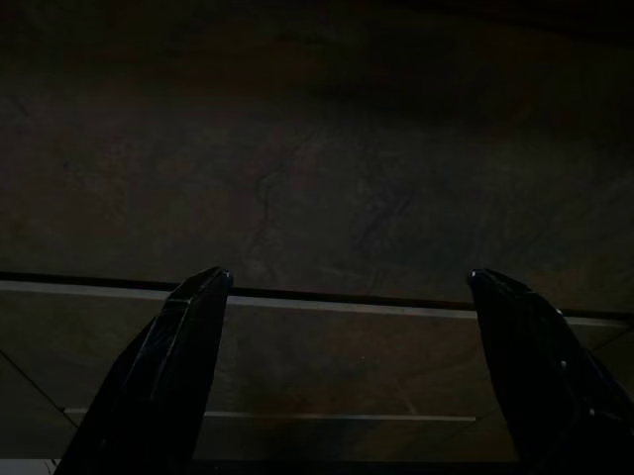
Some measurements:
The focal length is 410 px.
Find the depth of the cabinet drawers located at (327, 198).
0.20 meters
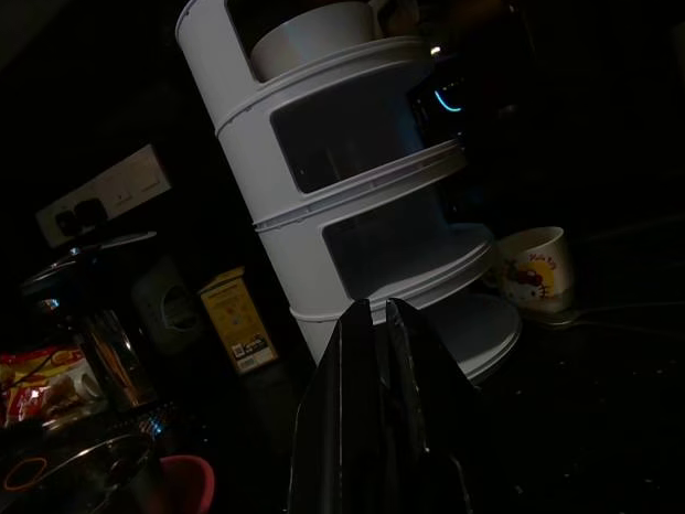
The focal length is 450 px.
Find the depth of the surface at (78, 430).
0.66 meters
